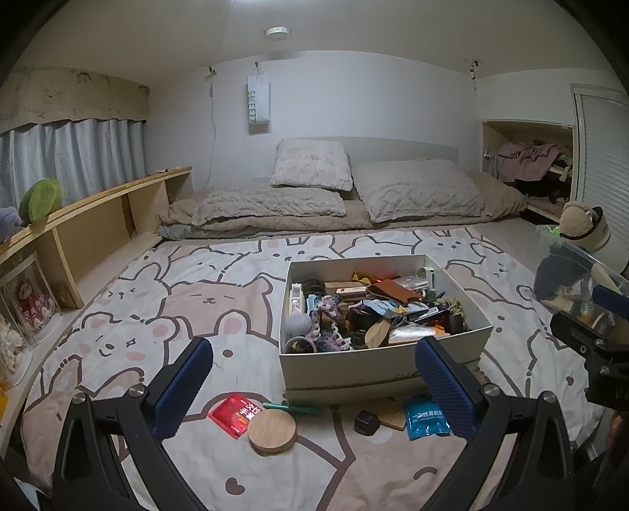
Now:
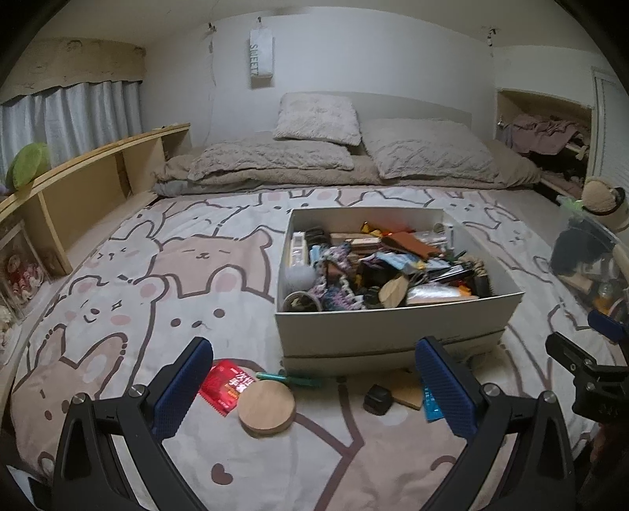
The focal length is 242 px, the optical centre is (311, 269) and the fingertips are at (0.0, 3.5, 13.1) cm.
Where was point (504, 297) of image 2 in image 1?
[473, 332]
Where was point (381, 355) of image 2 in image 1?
[367, 386]
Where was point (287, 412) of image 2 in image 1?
[289, 434]
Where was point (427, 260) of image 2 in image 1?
[407, 304]
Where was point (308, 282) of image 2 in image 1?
[305, 328]
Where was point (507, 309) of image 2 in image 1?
[479, 342]
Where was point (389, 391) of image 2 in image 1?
[376, 415]
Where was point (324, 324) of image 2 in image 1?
[319, 362]
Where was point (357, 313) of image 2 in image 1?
[346, 353]
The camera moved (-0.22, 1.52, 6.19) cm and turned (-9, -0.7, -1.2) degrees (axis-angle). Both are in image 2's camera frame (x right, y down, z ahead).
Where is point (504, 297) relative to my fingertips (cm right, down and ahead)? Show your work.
In image 1: (473, 332)
Lens distortion: too large to triangulate
Estimated depth ≈ 21.3 cm
Right of the camera ≈ 22.4 cm
Down from the camera ≈ 3.3 cm
Offset = (right, down, depth) − fingertips = (22.4, 3.3, 21.3) − (0.0, 3.5, 13.1) = (22.4, -0.2, 8.2) cm
Between the fingers? no
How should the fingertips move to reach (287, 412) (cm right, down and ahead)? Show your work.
In image 1: (289, 434)
Lens distortion: too large to triangulate
Estimated depth ≈ 22.5 cm
Right of the camera ≈ -2.6 cm
Down from the camera ≈ 15.3 cm
Offset = (right, down, depth) − fingertips = (-2.6, 15.3, 22.5) − (0.0, 3.5, 13.1) = (-2.6, 11.8, 9.4) cm
Between the fingers? no
